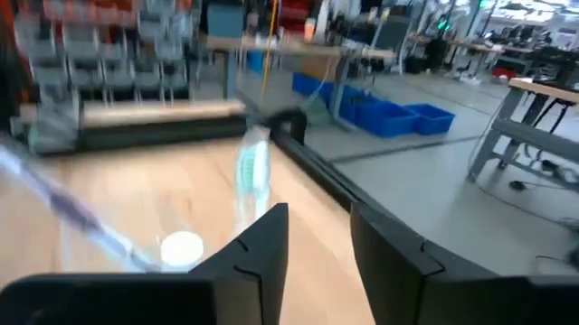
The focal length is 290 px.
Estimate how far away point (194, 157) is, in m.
0.433
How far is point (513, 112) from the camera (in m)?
2.097
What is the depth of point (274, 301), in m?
0.075
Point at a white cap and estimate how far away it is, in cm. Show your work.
Location: (182, 244)
Endpoints: (161, 251), (203, 251)
Span in the image = 203 − 161 = 42 px
Actual span ≈ 3.8 cm
Distance = focal length × actual span / span in the image = 290 × 3.8 / 42 = 26.2 cm
